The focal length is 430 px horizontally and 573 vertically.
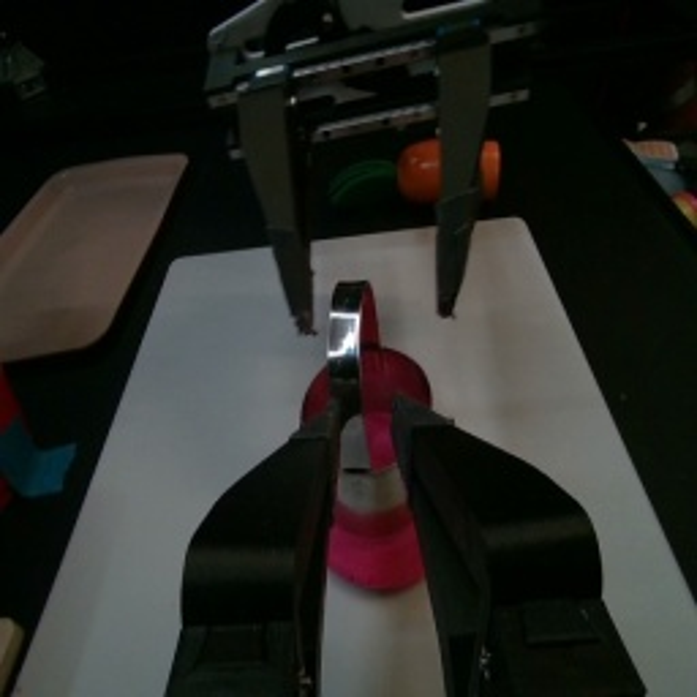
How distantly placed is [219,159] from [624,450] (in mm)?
351

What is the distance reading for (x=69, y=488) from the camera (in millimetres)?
207

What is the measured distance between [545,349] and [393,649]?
13.7 centimetres

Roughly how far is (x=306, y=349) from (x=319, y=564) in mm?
138

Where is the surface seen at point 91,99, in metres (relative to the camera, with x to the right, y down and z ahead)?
(-0.304, -0.221, 0.496)

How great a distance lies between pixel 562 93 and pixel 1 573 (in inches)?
18.34

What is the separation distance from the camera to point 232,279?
283 mm

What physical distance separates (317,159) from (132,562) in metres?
0.270

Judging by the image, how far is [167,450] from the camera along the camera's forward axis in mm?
213

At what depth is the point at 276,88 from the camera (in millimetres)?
165

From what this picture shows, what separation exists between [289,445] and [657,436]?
171 mm

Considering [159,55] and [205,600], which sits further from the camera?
[159,55]

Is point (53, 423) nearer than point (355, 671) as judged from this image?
No

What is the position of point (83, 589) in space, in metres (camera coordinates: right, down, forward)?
(-0.112, 0.076, 0.178)

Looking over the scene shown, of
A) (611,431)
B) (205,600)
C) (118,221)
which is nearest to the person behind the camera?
(205,600)

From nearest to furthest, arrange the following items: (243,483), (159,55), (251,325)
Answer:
1. (243,483)
2. (251,325)
3. (159,55)

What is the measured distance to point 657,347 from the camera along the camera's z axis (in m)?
0.214

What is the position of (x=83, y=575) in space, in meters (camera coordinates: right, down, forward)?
(-0.114, 0.073, 0.181)

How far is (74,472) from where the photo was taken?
0.212m

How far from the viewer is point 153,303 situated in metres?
0.280

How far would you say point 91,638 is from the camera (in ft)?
0.547

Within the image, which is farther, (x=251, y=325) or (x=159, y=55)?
(x=159, y=55)

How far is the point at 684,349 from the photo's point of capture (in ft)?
0.694
